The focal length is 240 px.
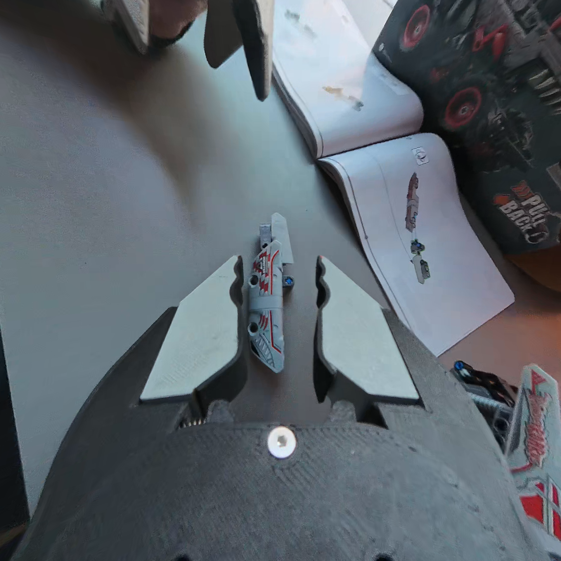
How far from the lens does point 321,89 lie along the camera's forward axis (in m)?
0.215

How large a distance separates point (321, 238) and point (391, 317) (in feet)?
0.373

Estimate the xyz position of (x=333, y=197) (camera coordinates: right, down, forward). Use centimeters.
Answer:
(4.6, -7.2, 20.4)

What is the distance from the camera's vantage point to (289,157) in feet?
0.665

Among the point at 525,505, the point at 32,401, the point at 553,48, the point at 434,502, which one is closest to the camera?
the point at 434,502

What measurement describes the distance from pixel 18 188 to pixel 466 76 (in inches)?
13.62

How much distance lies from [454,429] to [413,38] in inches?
12.51

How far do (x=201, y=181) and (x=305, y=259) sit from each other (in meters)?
0.099

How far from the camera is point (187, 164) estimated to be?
0.179 m

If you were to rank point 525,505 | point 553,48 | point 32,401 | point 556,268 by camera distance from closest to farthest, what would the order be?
point 525,505
point 32,401
point 553,48
point 556,268

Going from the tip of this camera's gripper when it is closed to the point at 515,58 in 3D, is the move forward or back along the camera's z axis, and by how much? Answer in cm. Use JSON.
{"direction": "forward", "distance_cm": 2.0}

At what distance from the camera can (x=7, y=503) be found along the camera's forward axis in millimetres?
115

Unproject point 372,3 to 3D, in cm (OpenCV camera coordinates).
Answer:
(11.0, -33.1, 28.1)

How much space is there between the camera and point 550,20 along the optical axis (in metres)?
0.154

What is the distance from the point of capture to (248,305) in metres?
0.164

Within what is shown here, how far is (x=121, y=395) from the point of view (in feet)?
0.203

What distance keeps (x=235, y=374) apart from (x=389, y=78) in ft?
1.033

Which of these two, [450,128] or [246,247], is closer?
[246,247]

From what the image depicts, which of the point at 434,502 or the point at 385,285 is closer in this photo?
the point at 434,502

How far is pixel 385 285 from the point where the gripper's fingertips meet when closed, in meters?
0.098

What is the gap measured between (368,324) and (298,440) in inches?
1.93

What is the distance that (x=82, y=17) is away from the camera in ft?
0.610

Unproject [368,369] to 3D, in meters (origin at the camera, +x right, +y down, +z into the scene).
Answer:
(0.026, 0.026, 0.069)

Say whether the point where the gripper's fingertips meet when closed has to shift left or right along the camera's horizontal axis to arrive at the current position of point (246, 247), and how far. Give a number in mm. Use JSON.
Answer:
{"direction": "left", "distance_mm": 25}

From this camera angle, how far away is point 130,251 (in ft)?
0.508

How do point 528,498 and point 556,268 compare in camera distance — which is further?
point 556,268

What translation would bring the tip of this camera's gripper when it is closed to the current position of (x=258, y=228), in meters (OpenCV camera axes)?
(-0.016, -0.026, 0.028)
